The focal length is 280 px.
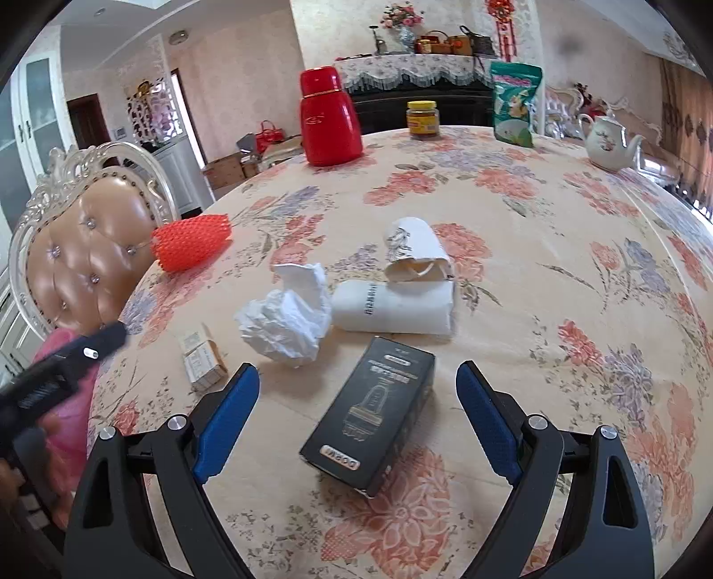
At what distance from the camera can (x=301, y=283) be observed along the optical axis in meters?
0.185

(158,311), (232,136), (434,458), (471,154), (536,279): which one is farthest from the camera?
(232,136)

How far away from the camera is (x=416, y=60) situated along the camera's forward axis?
5.420 ft

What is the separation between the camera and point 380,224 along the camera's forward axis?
13.35 inches

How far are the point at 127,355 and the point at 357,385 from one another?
11.49 inches

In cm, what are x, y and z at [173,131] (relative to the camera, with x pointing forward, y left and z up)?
(223.1, 215.4, 189.2)

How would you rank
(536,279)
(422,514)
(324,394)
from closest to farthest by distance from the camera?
(422,514) → (324,394) → (536,279)

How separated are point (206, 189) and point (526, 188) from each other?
349.9cm

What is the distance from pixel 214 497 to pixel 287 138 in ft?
12.765

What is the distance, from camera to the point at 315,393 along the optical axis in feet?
0.602

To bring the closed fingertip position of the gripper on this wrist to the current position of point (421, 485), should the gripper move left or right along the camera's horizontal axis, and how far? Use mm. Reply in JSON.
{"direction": "right", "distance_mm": 35}

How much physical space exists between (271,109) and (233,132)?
65.5 cm

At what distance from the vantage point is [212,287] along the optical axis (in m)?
0.299

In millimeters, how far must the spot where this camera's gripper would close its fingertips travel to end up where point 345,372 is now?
68

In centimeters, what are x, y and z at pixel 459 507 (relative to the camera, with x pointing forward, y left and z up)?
(11.1, -5.6, -11.9)

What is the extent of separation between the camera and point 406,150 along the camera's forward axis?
1.902 feet

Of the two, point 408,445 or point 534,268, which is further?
point 534,268

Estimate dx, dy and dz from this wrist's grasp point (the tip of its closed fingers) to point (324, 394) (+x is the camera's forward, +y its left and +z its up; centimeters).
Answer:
(5.3, 2.5, -3.3)

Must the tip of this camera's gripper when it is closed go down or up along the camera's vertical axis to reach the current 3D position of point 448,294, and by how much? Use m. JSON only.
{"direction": "up", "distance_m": 0.036}

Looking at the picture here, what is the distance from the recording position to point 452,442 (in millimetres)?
142

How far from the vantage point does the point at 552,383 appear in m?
0.151

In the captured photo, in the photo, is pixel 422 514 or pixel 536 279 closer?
pixel 422 514

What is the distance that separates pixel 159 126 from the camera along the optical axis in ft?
6.985

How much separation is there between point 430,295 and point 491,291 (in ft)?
0.236

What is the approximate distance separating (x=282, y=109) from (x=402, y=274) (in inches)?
157.45

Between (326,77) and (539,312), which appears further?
(326,77)

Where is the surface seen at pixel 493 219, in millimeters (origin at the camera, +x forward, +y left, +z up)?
(312, -172, 95)
